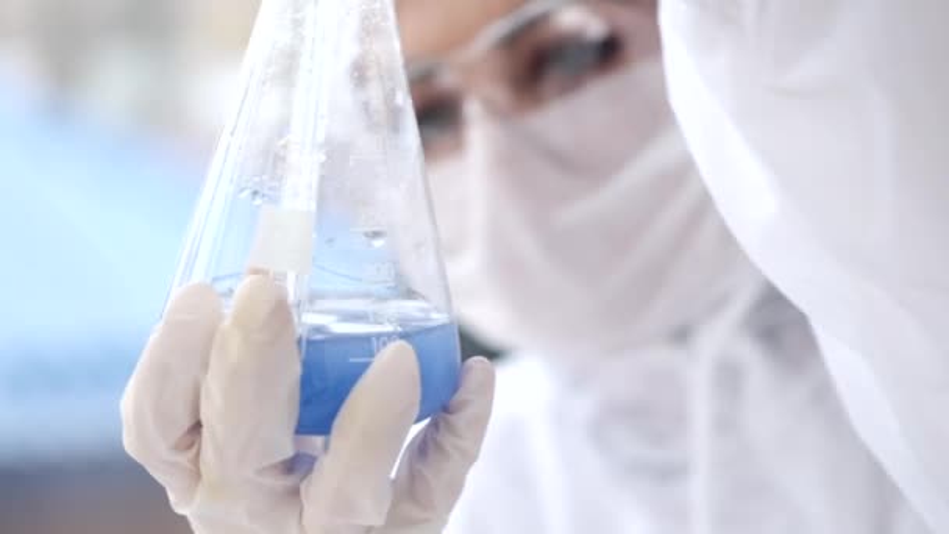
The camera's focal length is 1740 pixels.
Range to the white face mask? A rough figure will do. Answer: Roughly 0.75 m from the viewpoint.
